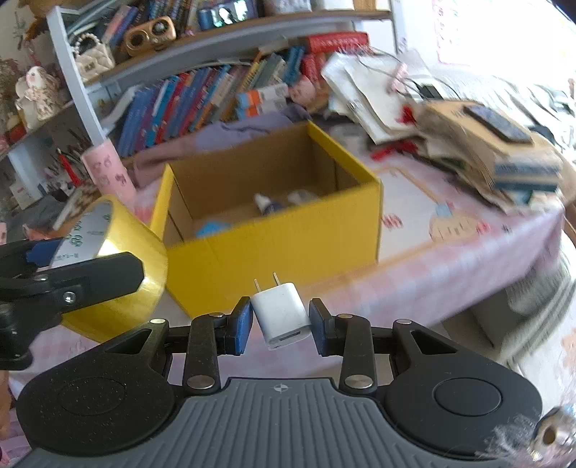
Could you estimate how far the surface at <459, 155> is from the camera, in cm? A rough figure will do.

I'd say 40 cm.

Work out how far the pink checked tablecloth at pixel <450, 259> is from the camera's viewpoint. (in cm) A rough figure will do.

Somewhere near 29 cm.

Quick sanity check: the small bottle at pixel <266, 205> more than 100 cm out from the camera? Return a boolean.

false

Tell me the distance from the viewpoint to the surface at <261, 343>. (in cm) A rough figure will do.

It's roughly 28 cm from the lens.

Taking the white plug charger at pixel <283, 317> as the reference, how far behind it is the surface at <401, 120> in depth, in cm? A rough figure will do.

It's 37 cm deeper.

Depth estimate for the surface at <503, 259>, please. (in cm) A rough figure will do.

Depth: 32 cm.

